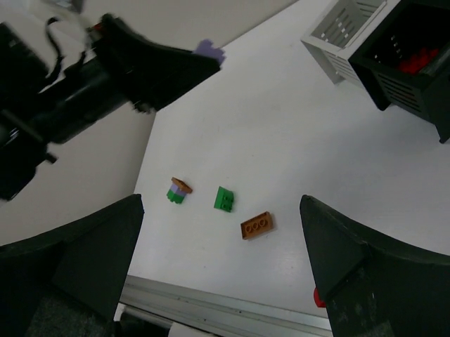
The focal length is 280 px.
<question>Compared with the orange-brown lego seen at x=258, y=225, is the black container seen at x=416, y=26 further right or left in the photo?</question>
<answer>right</answer>
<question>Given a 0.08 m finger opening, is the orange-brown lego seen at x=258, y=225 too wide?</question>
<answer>nope</answer>
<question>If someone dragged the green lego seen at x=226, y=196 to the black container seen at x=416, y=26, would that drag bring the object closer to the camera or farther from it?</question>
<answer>closer</answer>
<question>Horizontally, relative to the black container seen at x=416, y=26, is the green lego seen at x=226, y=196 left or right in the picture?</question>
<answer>left</answer>
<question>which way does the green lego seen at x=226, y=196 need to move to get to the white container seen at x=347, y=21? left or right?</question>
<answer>right</answer>
